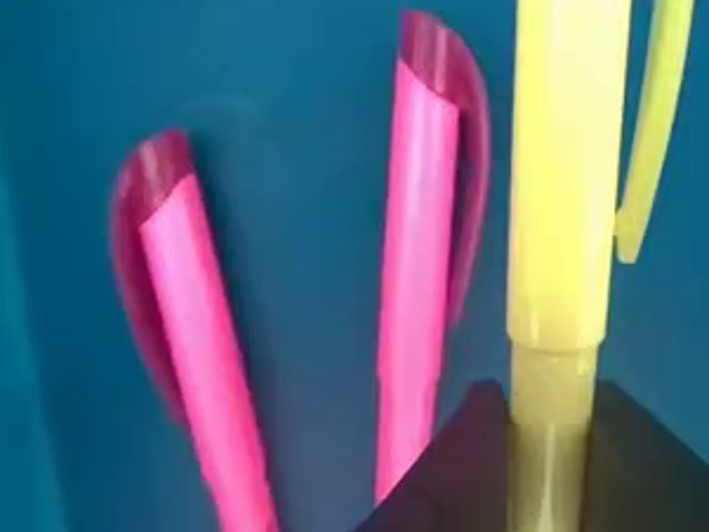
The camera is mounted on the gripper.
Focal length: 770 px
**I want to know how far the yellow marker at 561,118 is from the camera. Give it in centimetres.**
7.8 cm

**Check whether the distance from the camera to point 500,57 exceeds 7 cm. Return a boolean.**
true

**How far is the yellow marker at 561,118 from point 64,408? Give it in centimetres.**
11.3 cm

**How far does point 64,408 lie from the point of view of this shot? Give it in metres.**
0.151 m

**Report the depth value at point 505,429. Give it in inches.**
3.4 in

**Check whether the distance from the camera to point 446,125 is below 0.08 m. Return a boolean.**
false

